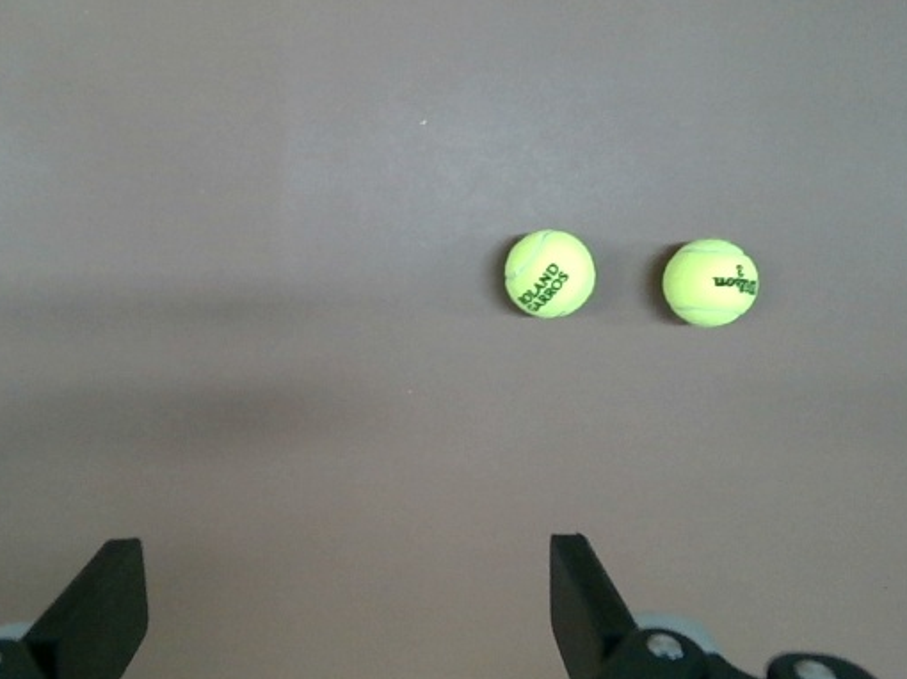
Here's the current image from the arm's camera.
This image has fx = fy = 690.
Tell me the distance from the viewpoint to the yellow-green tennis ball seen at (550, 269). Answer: ~51.0 cm
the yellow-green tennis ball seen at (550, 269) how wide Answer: ~6.6 cm
